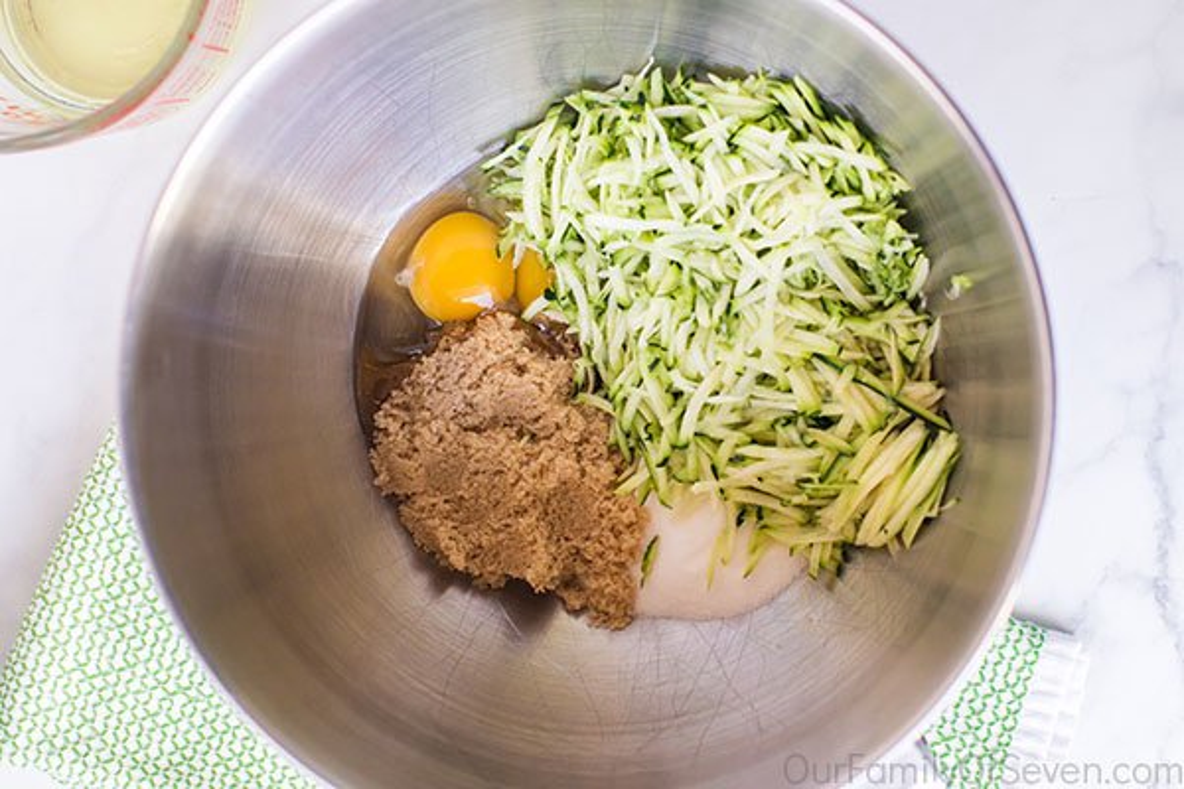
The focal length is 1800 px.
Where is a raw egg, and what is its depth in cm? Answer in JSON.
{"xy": [458, 269], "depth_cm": 61.0}
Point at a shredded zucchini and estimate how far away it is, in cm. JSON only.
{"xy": [740, 304], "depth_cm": 58.1}
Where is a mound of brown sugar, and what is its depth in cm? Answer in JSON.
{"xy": [510, 472], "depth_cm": 58.4}
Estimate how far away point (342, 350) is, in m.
0.61
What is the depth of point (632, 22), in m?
0.58
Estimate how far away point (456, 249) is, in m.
0.61
